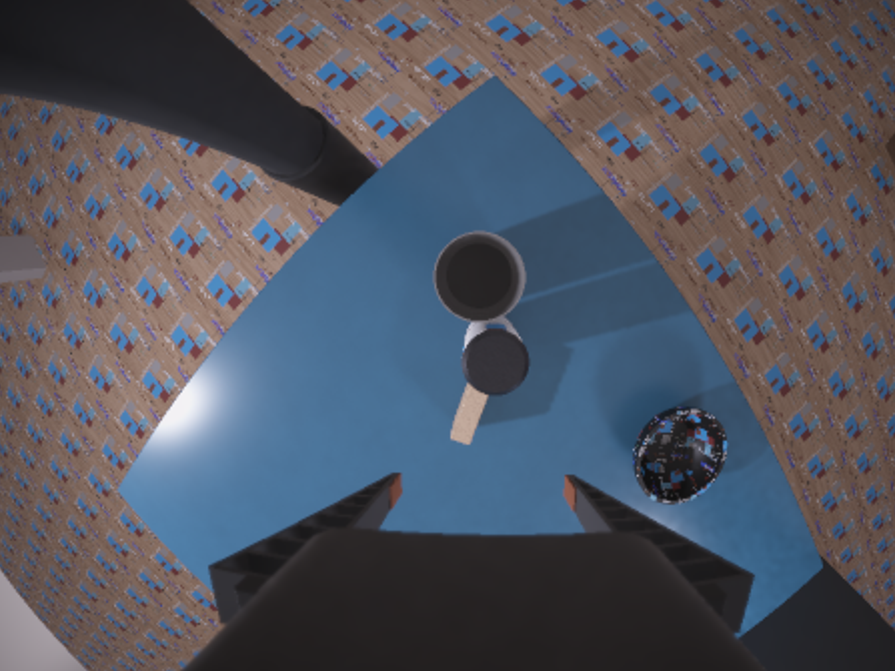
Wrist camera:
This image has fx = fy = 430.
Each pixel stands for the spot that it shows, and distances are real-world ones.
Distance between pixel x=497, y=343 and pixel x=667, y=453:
29.9 centimetres
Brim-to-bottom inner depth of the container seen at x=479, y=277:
11.2 centimetres
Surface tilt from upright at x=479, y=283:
90 degrees
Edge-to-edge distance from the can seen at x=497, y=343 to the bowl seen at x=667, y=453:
16.6 centimetres
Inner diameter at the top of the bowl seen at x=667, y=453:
10.7 centimetres
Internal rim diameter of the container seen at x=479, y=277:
7.0 centimetres
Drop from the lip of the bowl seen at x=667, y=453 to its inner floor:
4.9 centimetres
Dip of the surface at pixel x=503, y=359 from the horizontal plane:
0 degrees
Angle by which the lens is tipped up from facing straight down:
9 degrees
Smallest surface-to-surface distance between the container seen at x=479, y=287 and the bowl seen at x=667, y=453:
20.4 centimetres
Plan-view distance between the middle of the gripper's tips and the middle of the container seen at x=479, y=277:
7.4 centimetres
